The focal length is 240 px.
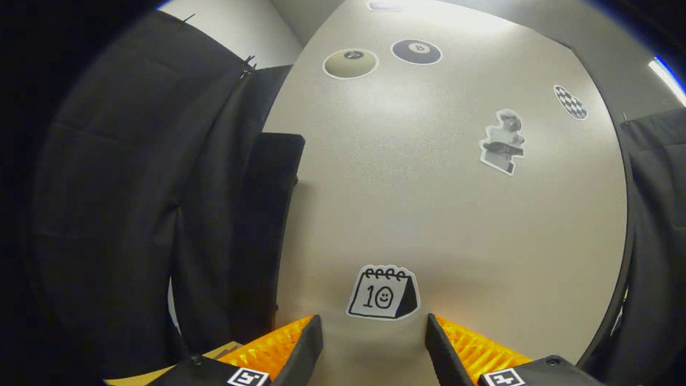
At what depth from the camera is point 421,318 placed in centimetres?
12.4

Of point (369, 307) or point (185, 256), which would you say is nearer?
point (369, 307)

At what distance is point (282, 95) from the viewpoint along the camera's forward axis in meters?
0.193

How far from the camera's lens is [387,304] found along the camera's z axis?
0.131 meters

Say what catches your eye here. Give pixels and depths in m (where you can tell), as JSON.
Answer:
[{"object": "checkered round sticker", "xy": [569, 101]}, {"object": "cabinet door", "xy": [445, 204], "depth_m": 0.142}, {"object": "cut-out figure sticker", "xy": [503, 142], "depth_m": 0.146}, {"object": "calendar sticker", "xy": [382, 293], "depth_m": 0.133}]

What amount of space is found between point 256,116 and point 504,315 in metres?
0.277

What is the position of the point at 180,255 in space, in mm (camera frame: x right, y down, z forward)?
(-152, 56, 165)

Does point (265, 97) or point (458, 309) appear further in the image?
point (265, 97)

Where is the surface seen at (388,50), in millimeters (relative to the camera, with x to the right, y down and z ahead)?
(39, -170, 192)

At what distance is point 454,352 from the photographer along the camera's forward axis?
0.241ft

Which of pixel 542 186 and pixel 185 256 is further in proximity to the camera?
pixel 185 256

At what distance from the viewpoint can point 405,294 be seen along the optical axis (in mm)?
131

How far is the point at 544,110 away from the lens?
0.147 m

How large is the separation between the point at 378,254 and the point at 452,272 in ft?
0.171

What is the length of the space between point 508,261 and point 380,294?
0.312ft

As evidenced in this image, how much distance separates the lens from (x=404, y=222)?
14.3cm

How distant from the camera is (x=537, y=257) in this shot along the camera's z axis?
11.8cm
